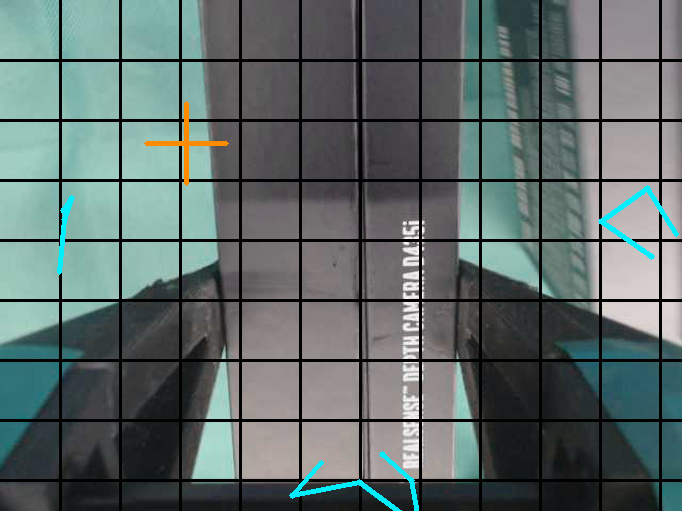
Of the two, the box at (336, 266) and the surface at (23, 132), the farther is the surface at (23, 132).
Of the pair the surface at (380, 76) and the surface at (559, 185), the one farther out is the surface at (559, 185).
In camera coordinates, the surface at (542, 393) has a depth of 4.0 inches.
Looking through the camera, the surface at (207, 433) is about 14.3 inches away.
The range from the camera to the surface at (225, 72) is 5.4 inches.
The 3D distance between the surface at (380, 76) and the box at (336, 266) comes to 1.6 inches.
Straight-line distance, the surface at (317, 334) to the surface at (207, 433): 9.3 inches.
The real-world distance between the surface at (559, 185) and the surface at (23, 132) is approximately 8.8 inches.
